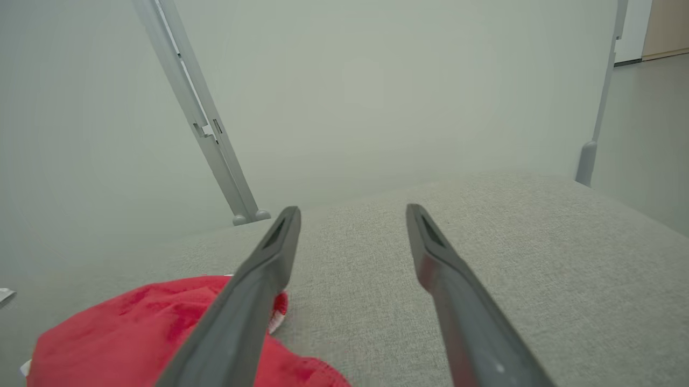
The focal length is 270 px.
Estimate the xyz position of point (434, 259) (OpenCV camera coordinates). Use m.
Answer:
(0.028, 0.021, 0.082)

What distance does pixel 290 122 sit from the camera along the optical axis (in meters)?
0.644

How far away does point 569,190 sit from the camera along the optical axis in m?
0.346

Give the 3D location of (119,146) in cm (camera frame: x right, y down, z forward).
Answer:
(-55.9, -11.4, 64.5)

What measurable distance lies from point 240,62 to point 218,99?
10.2cm

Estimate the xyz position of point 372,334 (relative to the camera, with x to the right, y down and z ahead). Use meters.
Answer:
(0.023, 0.115, 0.215)

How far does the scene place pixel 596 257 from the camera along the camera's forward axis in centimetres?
23.7

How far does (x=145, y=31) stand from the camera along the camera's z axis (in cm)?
54.4

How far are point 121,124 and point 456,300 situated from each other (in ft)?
2.669

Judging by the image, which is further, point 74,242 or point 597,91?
point 74,242

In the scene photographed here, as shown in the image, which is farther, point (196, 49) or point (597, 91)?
point (597, 91)

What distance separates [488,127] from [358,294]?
24.08 inches

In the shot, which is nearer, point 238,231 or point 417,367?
point 417,367

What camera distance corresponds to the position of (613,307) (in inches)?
7.62

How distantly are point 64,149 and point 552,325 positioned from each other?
0.986 meters

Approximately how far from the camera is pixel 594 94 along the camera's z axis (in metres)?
0.650

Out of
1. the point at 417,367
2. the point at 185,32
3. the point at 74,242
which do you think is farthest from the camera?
the point at 74,242

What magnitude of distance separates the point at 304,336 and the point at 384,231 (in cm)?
15.4

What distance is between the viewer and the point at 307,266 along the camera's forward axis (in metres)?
0.300

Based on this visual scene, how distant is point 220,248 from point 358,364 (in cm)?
26.5

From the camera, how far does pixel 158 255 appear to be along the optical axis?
1.311 feet

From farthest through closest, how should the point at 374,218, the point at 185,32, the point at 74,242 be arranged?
the point at 74,242 > the point at 185,32 > the point at 374,218

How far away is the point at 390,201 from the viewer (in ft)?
1.316
